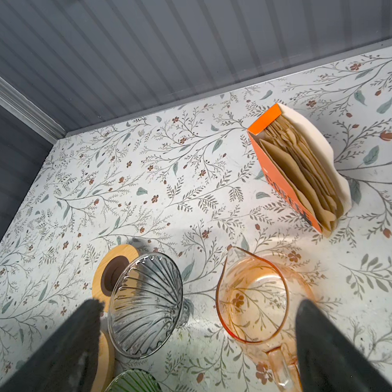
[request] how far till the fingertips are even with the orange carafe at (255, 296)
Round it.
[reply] 17 cm
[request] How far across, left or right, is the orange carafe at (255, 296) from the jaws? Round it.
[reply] right 8 cm
